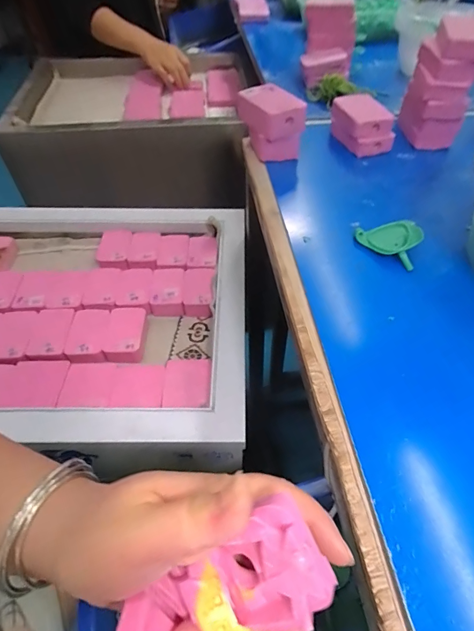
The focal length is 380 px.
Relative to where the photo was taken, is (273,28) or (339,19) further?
(273,28)

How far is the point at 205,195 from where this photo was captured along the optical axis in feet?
2.920

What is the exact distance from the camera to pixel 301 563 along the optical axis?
14.5 cm

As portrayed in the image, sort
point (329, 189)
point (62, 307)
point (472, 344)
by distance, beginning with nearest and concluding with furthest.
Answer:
1. point (472, 344)
2. point (329, 189)
3. point (62, 307)

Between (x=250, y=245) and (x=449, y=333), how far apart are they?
0.389 metres

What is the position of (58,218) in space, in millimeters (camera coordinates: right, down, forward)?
(-291, -159, 634)

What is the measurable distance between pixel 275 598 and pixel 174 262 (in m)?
0.478

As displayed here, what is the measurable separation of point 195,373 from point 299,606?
328 millimetres

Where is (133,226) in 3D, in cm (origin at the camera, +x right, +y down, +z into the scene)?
(-16.8, -14.4, 62.8)

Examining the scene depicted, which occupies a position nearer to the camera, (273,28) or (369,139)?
(369,139)

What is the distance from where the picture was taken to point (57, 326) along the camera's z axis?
498 mm

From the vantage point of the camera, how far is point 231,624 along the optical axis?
0.509 ft

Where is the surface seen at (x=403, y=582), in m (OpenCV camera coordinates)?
(0.078, 0.125, 0.173)

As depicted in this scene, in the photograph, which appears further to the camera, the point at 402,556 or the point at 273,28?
the point at 273,28

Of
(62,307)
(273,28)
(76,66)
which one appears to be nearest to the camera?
(62,307)

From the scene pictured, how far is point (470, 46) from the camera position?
0.355m

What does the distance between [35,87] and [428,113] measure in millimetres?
874

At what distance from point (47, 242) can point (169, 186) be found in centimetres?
31.3

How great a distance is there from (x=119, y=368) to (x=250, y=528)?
36.3 centimetres

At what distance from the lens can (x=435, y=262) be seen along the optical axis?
0.314 m

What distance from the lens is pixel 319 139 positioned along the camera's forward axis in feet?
1.511

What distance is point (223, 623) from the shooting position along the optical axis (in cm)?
15.5

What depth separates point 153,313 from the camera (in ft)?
1.754
